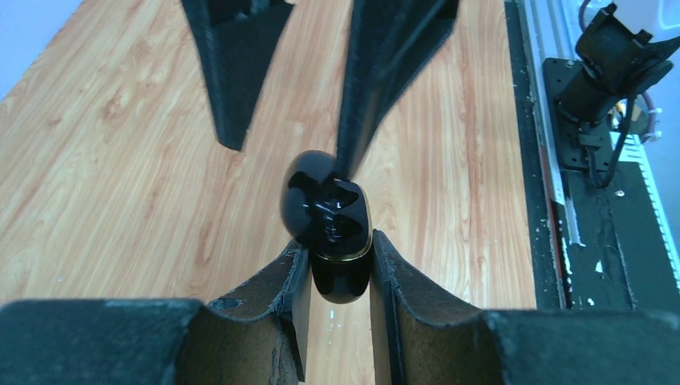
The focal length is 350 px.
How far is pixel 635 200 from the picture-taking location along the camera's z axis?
42.2 centimetres

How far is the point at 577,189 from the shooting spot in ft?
1.407

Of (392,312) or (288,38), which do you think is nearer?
(392,312)

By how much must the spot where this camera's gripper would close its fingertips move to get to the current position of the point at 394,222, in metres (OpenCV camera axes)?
(0.057, 0.014, 0.253)

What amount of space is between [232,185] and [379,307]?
354mm

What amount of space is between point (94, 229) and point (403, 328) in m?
0.438

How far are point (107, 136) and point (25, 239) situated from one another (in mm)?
149

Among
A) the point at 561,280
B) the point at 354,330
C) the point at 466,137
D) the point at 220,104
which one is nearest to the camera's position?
the point at 220,104

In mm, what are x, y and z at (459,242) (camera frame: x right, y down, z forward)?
(128, 53, 393)

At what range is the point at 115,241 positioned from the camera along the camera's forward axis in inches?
15.02

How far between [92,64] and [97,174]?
201 mm

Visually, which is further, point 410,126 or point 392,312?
point 410,126

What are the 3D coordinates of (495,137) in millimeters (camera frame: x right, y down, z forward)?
(201, -78, 464)

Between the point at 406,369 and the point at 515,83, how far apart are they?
54.7cm

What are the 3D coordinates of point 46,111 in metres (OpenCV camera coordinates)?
(-0.406, -0.114, 0.463)

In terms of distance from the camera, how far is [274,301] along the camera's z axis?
0.246ft

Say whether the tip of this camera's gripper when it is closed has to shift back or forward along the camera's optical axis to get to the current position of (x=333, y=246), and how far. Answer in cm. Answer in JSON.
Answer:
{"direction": "back", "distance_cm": 3.6}

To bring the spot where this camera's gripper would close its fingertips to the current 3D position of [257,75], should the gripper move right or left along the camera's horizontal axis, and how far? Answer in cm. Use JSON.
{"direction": "left", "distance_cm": 3.5}

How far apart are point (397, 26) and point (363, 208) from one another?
0.191ft

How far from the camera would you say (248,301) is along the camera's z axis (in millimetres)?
75

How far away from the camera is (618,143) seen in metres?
0.413

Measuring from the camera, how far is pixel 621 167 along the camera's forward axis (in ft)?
1.458

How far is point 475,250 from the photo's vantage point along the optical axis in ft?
1.279

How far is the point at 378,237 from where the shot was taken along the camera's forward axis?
13.0 centimetres

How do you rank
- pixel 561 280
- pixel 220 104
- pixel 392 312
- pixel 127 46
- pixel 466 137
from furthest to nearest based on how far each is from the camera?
pixel 127 46, pixel 466 137, pixel 561 280, pixel 220 104, pixel 392 312

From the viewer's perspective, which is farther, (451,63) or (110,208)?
(451,63)

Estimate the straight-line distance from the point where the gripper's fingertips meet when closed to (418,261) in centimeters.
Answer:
25.2
